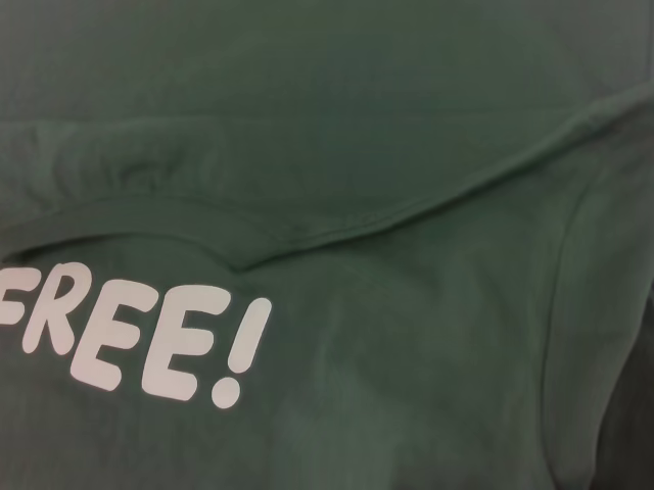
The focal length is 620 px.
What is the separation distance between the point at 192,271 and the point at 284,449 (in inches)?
3.95

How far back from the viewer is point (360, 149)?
0.297 m

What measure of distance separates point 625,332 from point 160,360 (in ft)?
0.647

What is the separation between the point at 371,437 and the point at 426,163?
0.400 feet

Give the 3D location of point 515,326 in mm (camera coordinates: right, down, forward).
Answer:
(70, 31, 239)

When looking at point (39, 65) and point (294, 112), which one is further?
point (39, 65)

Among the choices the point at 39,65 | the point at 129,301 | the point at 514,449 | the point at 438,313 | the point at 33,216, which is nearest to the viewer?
the point at 514,449

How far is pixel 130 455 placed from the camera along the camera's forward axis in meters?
0.273

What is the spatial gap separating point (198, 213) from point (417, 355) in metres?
0.136

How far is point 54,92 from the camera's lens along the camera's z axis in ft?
1.302

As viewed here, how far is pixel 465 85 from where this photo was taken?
292 millimetres

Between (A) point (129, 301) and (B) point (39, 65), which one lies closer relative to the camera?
(A) point (129, 301)

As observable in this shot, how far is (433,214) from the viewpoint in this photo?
269mm

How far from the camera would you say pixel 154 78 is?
1.215 feet

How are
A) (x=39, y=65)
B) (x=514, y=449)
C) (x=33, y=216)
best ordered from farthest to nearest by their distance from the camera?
(x=39, y=65) → (x=33, y=216) → (x=514, y=449)

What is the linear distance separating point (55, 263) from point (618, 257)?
10.85 inches

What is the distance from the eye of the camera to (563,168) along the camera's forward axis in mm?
257

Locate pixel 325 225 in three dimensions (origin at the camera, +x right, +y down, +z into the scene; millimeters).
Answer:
(-3, -10, 286)

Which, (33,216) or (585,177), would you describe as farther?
(33,216)

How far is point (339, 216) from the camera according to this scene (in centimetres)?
28.5

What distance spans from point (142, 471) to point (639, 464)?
7.68 inches

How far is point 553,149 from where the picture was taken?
0.261m

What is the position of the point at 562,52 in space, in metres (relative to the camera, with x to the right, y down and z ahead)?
(0.103, -0.088, 0.282)
